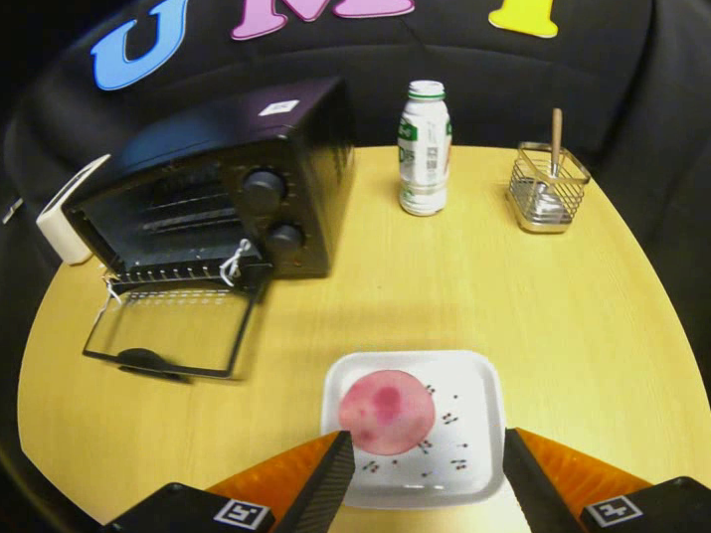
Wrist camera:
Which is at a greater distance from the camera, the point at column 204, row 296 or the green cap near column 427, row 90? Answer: point at column 204, row 296
